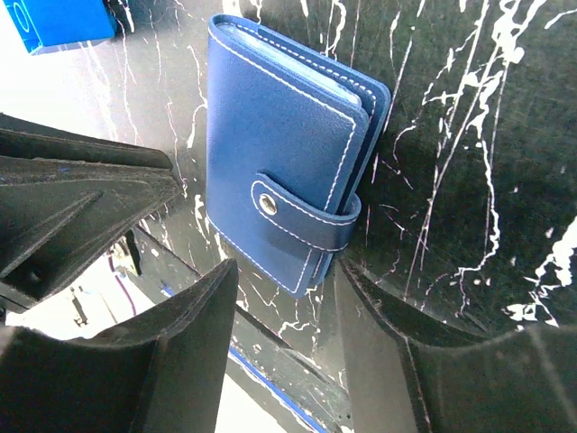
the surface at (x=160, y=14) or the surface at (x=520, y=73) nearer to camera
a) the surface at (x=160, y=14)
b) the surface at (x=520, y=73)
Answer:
b) the surface at (x=520, y=73)
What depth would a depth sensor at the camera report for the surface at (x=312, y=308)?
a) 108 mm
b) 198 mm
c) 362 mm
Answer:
b) 198 mm
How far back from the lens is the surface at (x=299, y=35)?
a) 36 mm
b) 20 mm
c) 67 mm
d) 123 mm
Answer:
d) 123 mm
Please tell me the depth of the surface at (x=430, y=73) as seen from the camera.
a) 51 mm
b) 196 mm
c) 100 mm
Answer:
c) 100 mm
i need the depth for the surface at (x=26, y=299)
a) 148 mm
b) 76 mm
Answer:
a) 148 mm
